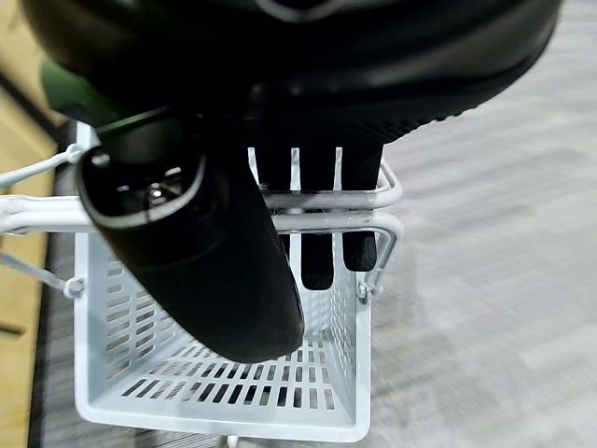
dist pixel 493,229 to pixel 217,312 (cm) ... 83.7
pixel 247,345 camera range (cm) ... 8.8
closer to camera (pixel 217,312 vs pixel 492,174) ... pixel 217,312
pixel 247,345 to pixel 492,174 straight line (cm) ... 97.0
sensor-to-pixel 493,140 distance (cm) ... 89.8
nearest to cam (pixel 533,306|pixel 493,229) ... pixel 533,306
